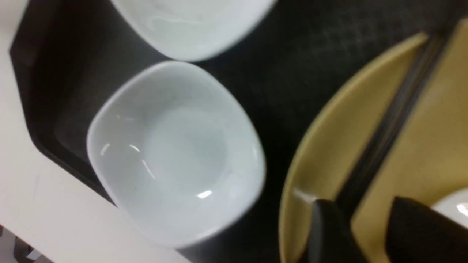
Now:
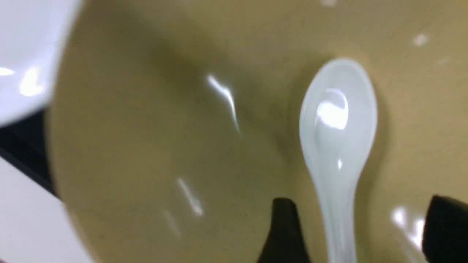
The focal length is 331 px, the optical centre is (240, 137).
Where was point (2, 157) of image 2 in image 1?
[191, 256]
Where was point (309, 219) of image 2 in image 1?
out of view
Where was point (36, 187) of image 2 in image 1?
out of view
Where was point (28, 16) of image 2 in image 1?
[214, 147]
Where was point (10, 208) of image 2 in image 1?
out of view
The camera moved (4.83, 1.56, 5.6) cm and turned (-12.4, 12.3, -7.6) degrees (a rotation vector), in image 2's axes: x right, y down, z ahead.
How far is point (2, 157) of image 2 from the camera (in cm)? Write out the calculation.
Match in image 1: (191, 256)
Lens distortion: small
Without the rotation = (191, 256) rotated by (12.4, -12.3, 7.6) degrees = (108, 172)
Shift in x = 108 - 2 = 106 px
Pixels from centre = 108 - 240 = -132 px
Depth = (focal length * move right - pixels from centre * move ahead) / shift = (331 * 4.83 - (-132) * 5.6) / 106 = (1598.73 - (-739.2)) / 106 = 2337.93 / 106 = 22.1 cm
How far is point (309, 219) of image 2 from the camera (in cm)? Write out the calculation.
Match in image 1: out of view, so can't triangulate
Estimated depth: about 21.7 cm
